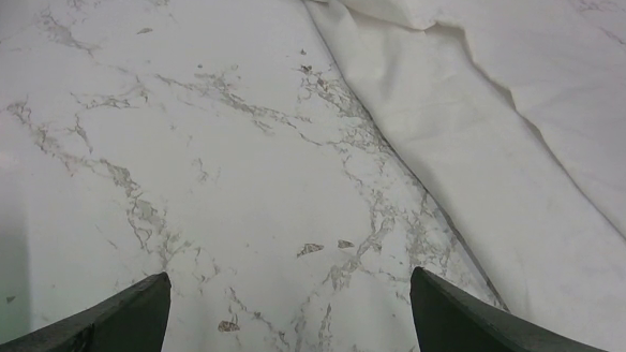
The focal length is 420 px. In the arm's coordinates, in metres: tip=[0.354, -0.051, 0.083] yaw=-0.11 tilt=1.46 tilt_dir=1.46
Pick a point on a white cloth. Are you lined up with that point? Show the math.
White cloth: at (553, 255)
Where the gripper would land if it went straight down: (288, 346)
Error right in the image ≈ 0.151 m
Error up in the image ≈ 0.052 m
Image right, in the arm's axes = (cos(yaw), sin(yaw)) = (cos(-0.11), sin(-0.11)) = (0.994, -0.110)
Image up, in the arm's axes = (-sin(yaw), cos(yaw)) = (0.110, 0.994)
Move = error right × image right + error up × image up = 0.151 × (0.994, -0.110) + 0.052 × (0.110, 0.994) = (0.156, 0.035) m
Target = tip + move = (0.354, -0.051) + (0.156, 0.035) = (0.510, -0.016) m
Length of the move = √(0.156² + 0.035²) = 0.160 m
Lined up (within 0.02 m)? 0.160 ≥ 0.02, so no
